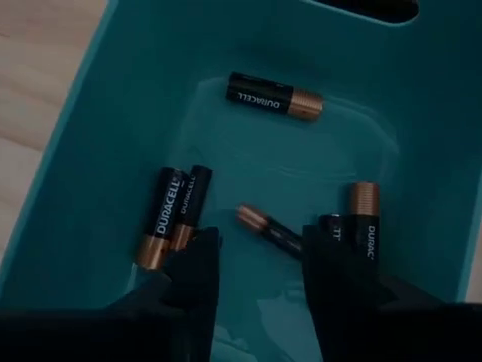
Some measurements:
> Does hugging the left side of the frame give less or more clearance from the teal bin @ x=427, y=80 than hugging the right side? Answer in JSON.
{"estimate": "more"}
> With the camera turning rightward, would whatever is at the centre of the current view leave the shot later or earlier than the teal bin @ x=427, y=80? Answer in JSON.
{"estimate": "earlier"}
